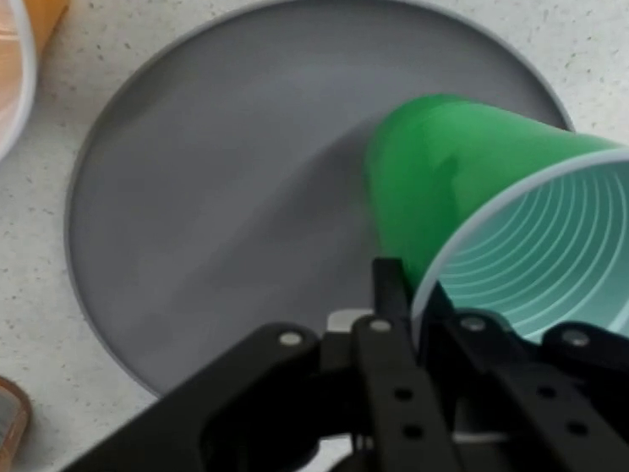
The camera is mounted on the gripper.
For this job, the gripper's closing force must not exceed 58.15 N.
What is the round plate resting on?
A light speckled surface
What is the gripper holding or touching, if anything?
The rim of a green cup
the depth at the green cup at x=466, y=181? (Unit: centimeters)
15.5 centimeters
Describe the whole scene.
A black gripper is at the rim of a green cup with a pale, ridged inside, tilted over a round grey plate. The plate sits on a light speckled surface. Part of an orange item with a pale rim shows at the top left, and part of a brown-edged object shows at the lower left.
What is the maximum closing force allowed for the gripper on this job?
The maximum closing force allowed is 58.15 N.
